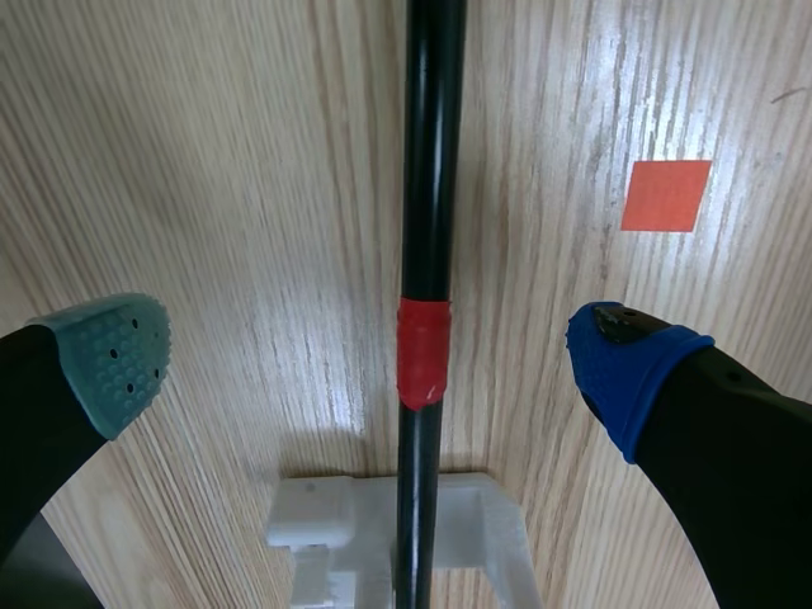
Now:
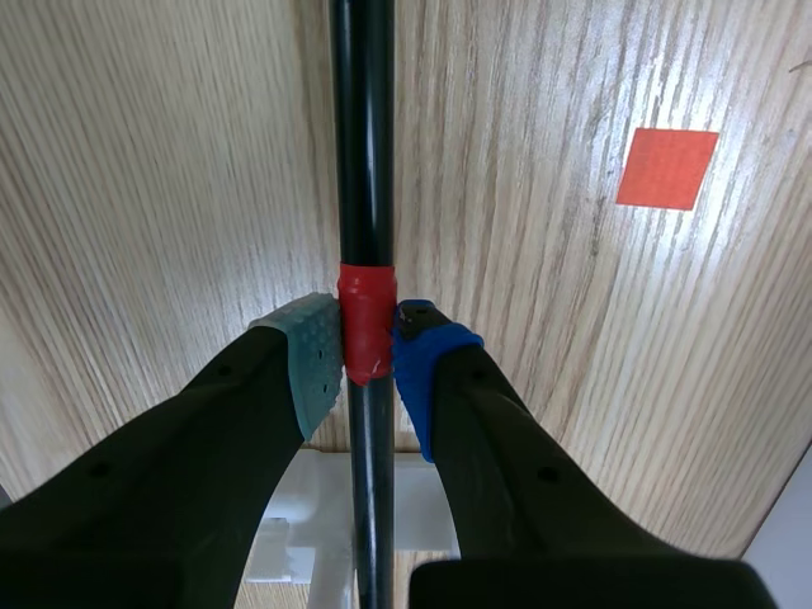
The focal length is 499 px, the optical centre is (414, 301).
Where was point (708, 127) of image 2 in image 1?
[701, 156]
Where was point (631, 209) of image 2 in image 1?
[635, 235]
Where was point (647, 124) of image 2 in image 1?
[645, 158]
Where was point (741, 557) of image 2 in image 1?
hidden
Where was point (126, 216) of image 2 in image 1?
[168, 269]
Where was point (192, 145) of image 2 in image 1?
[228, 202]
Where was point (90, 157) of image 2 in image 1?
[135, 219]
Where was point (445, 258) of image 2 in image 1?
[465, 289]
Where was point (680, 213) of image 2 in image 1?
[682, 235]
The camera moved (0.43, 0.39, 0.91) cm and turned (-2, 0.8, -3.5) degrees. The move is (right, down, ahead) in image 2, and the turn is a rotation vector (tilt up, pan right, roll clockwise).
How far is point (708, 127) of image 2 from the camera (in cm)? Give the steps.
Match in image 1: (701, 156)
Lens distortion: small
Without the rotation = (701, 156) rotated by (2, -0.8, 3.5) degrees = (703, 156)
Disparity in y = 156 − 127 = 29 px
Pixels from centre = 156 − 301 = -145 px
Depth = (focal length × move down − pixels from centre × move ahead) / disparity = (499 × 0.39 − (-145) × 0.91) / 29 = (194.61 − (-131.95)) / 29 = 326.56 / 29 = 11.3 cm
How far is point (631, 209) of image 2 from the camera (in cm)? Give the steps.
Match in image 1: (635, 235)
Lens distortion: small
Without the rotation = (635, 235) rotated by (2, -0.8, 3.5) degrees = (632, 231)
Disparity in y = 231 − 209 = 22 px
Pixels from centre = 231 − 301 = -70 px
Depth = (focal length × move down − pixels from centre × move ahead) / disparity = (499 × 0.39 − (-70) × 0.91) / 22 = (194.61 − (-63.7)) / 22 = 258.31 / 22 = 11.7 cm
